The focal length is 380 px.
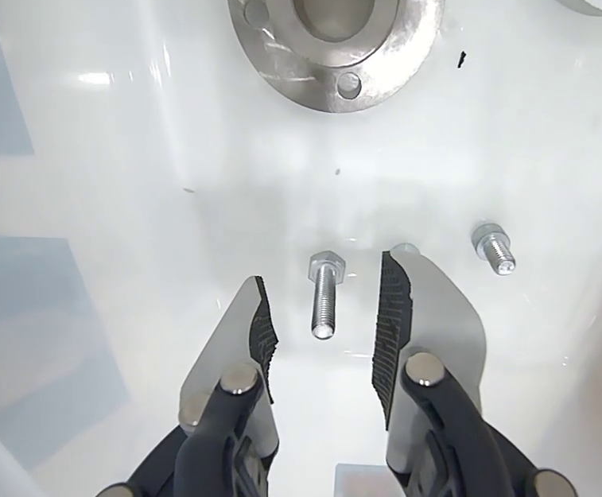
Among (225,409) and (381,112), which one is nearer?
(225,409)

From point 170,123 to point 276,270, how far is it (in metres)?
0.064

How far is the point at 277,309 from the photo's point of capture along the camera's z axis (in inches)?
6.75

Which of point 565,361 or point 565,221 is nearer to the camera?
point 565,221

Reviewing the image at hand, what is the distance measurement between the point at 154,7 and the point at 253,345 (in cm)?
9.9

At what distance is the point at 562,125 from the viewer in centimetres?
11.6

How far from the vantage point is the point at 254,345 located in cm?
10.3

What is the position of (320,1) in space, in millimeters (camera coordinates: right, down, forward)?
(4, -58, 94)

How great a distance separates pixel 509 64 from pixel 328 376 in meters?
0.154

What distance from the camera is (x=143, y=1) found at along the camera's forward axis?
0.390 ft

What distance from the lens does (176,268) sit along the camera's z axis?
16.6cm

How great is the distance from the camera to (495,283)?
0.149m

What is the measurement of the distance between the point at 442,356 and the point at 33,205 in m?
0.157

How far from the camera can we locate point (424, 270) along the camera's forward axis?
10.8 cm

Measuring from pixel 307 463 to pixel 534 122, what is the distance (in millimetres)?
227

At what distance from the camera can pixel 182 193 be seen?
0.148 metres

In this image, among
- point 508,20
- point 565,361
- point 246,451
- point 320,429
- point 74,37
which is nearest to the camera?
point 246,451

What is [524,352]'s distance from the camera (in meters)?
0.165

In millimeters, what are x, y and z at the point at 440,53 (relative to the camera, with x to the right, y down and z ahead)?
(40, -58, 113)

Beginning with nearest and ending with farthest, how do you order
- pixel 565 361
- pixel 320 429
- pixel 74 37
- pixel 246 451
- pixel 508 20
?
pixel 246 451 → pixel 508 20 → pixel 74 37 → pixel 565 361 → pixel 320 429

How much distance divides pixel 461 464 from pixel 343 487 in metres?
0.086

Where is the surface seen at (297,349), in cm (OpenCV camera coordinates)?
(-0.3, 4.9, 18.3)

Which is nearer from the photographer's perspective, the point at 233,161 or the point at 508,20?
the point at 508,20
